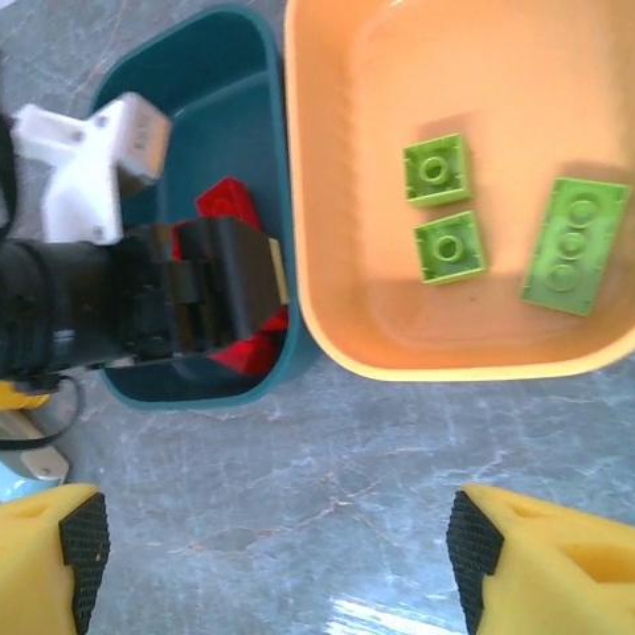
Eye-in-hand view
(1) Which way in the frame, right or left, does the orange container at 556,86 need to be nudged to align with the gripper?
[1] left
[2] right
Solution: [1] left
(2) Considering only straight-line distance, is the green brick at 582,218 more than 20 inches from the gripper's fingertips?
[1] Yes
[2] No
Solution: [2] No
(3) Gripper should avoid the orange container at 556,86. Up or down in the image?
[1] down
[2] up
Solution: [1] down
(4) Picture the gripper moving 20 inches forward the way it points: would its fingertips end up past the orange container at 556,86?
[1] No
[2] Yes
Solution: [2] Yes
